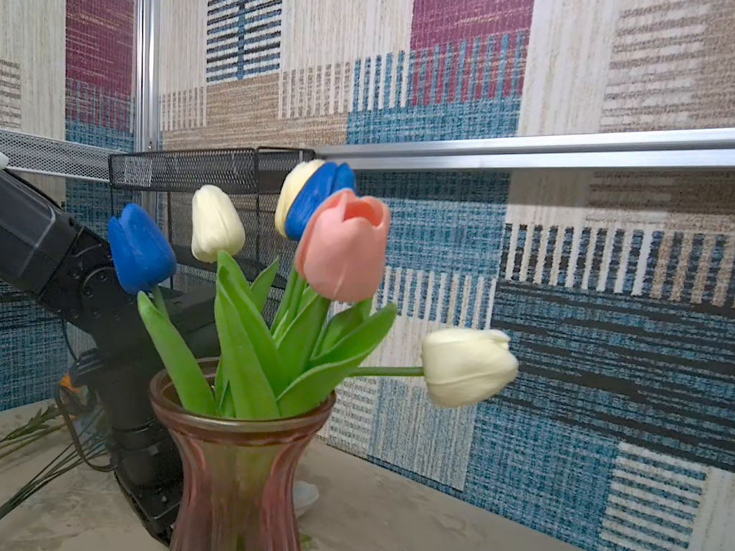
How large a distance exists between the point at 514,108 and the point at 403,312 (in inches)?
10.12

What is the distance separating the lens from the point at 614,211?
577mm

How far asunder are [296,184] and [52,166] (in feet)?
2.036

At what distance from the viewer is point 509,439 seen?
626 mm

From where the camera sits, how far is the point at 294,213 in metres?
0.246

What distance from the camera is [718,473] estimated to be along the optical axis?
54.7 cm

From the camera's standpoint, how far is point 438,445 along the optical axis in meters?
0.662

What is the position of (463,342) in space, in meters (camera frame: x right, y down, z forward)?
(0.042, 0.031, 0.244)

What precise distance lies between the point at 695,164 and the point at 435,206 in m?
0.248

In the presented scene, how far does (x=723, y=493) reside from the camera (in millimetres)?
546

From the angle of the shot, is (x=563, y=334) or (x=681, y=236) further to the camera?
(x=563, y=334)

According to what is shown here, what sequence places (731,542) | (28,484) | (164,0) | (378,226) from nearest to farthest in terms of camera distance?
(378,226) → (28,484) → (731,542) → (164,0)

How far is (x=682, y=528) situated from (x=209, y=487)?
0.531 meters

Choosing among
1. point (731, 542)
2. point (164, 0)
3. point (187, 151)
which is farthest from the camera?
point (164, 0)

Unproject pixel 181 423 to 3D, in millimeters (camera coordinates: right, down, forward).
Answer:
(-84, 63, 202)

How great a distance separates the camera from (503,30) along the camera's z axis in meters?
0.604

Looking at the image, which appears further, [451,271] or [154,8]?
[154,8]

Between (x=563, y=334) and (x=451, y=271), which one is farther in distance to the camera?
(x=451, y=271)

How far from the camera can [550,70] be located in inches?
23.18

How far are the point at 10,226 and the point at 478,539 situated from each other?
52.2 cm

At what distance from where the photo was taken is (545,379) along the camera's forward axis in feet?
2.004

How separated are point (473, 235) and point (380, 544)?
352 mm

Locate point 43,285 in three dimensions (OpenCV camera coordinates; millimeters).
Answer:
(-208, 5, 270)
